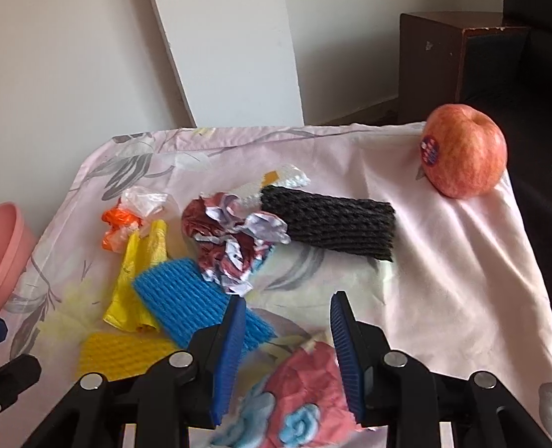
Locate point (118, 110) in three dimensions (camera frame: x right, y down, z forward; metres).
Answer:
(-0.383, -0.272, 0.635)

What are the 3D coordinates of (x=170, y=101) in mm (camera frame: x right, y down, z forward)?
(-265, -304, 689)

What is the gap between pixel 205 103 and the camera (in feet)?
2.059

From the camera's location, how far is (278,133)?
1.050ft

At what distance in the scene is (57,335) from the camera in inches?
8.28

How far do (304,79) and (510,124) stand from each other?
67.6cm

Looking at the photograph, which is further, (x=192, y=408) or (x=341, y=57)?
(x=341, y=57)

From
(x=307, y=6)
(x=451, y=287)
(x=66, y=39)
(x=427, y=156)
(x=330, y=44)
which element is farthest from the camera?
(x=330, y=44)

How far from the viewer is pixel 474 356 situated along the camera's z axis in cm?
15.0

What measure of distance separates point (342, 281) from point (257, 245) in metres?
0.065

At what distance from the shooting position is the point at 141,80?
24.35 inches

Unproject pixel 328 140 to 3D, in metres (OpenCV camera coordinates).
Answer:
(0.052, -0.084, 0.297)

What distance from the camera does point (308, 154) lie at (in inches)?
11.80

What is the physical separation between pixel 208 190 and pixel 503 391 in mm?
286

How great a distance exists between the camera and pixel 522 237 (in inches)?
7.40

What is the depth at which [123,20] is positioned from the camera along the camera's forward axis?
50.5cm

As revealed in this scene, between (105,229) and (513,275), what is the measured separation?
14.72 inches

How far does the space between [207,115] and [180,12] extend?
0.808 ft

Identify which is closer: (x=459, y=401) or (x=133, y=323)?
(x=459, y=401)

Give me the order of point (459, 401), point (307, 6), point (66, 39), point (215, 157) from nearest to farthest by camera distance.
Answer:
point (459, 401) < point (215, 157) < point (66, 39) < point (307, 6)

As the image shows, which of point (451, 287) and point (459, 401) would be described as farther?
point (451, 287)

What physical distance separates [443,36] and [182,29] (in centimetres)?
54.1

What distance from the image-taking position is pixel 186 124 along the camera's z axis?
0.749 meters
